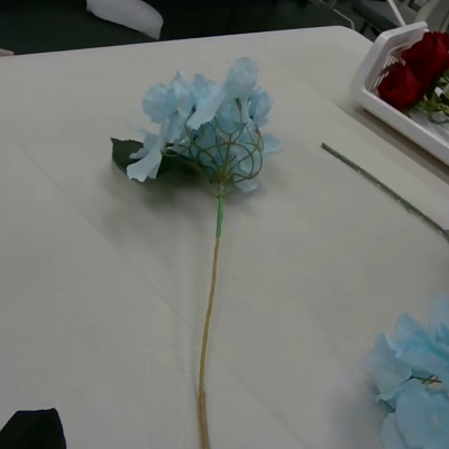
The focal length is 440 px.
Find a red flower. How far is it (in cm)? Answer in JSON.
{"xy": [433, 55], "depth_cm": 73.0}
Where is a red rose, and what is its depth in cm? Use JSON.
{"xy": [400, 88], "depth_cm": 72.3}
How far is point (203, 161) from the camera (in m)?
0.404
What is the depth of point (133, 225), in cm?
37.1
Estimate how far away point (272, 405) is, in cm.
30.3
